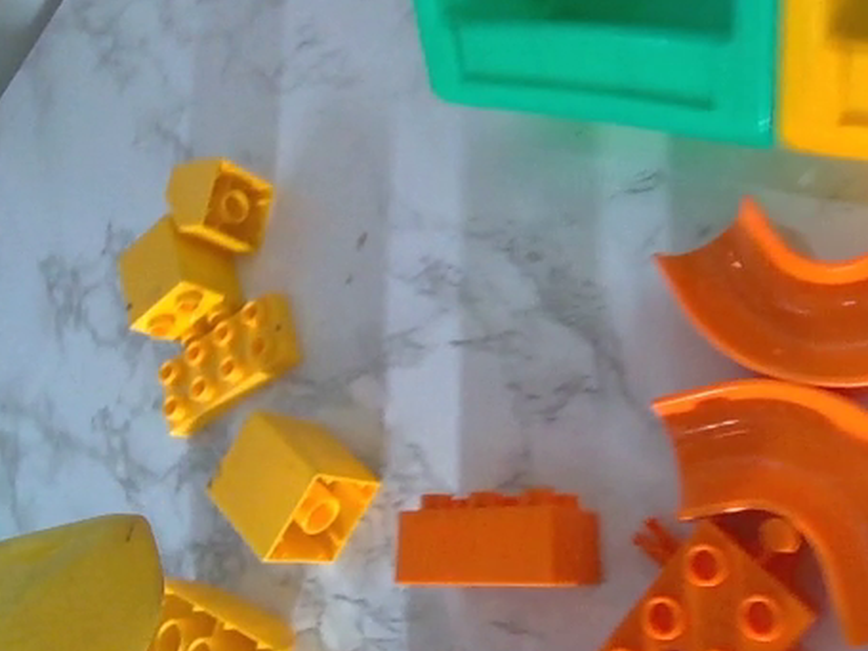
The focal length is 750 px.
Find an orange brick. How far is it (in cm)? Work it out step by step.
Position in the image: (489, 539)
Edges: (399, 537), (598, 537)
Apparent size = 598 − 399 = 199 px
Physical size ≈ 5.4 cm
Depth = focal length × physical size / apparent size = 750 × 5.4 / 199 = 20.4 cm
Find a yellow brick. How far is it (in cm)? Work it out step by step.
Position in the image: (289, 487)
Edges: (229, 454), (352, 530)
Apparent size = √((352 − 229)² + (530 − 454)²) = 145 px
Physical size ≈ 4.8 cm
Depth = focal length × physical size / apparent size = 750 × 4.8 / 145 = 24.8 cm
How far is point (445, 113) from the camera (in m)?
0.295
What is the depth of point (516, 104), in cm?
24.3
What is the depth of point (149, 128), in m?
0.396
